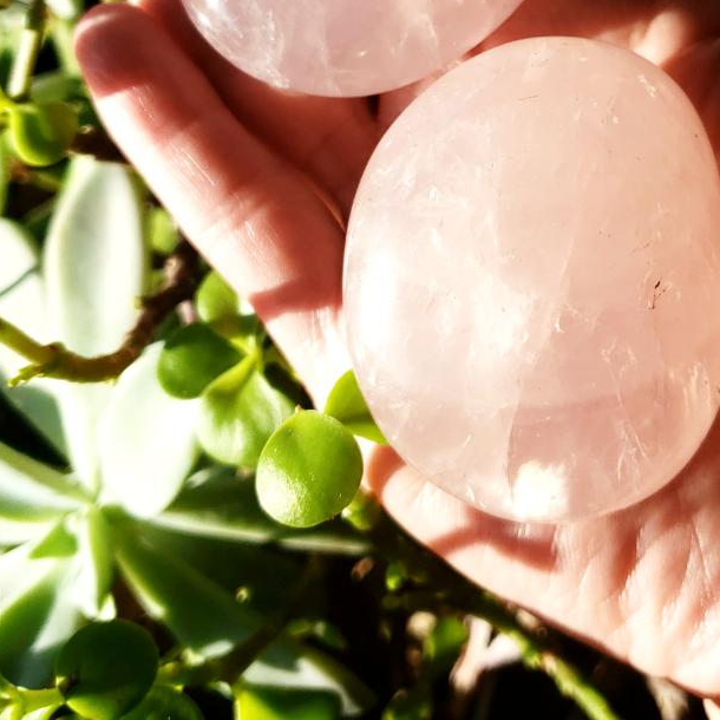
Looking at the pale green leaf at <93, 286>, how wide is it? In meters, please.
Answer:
That'd be about 0.016 meters.
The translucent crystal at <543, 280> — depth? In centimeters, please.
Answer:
It's about 26.6 centimeters away.
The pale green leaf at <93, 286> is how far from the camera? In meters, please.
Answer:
It's roughly 0.303 meters from the lens.
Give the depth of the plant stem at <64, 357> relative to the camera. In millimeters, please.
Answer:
277 millimeters or so.
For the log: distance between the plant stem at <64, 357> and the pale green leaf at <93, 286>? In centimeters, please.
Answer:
Around 2.8 centimeters, point to point.
